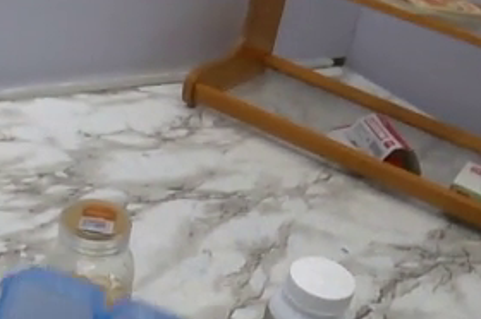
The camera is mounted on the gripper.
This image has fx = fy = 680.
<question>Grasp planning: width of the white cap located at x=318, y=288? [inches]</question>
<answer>about 1.5 inches</answer>
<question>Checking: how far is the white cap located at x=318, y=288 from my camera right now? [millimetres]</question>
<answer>about 370 millimetres</answer>
